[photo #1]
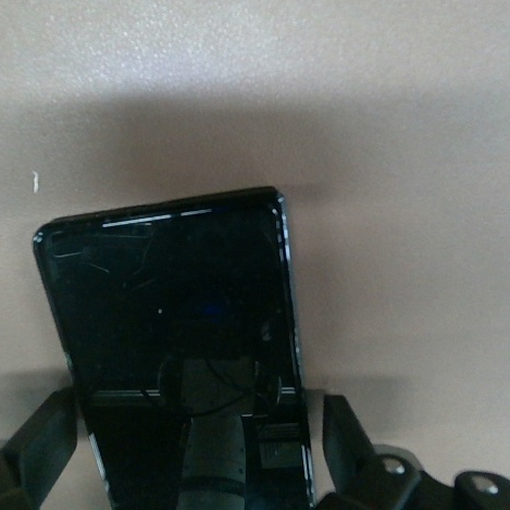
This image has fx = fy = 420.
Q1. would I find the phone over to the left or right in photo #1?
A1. left

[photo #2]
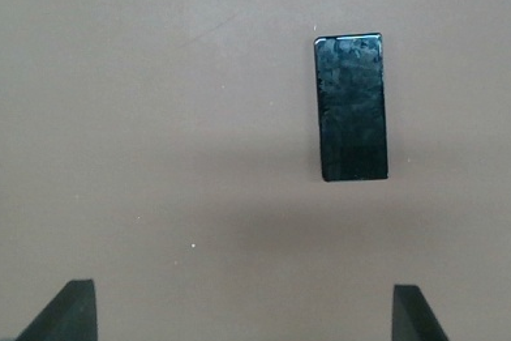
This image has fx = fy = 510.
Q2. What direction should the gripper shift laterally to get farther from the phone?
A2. left

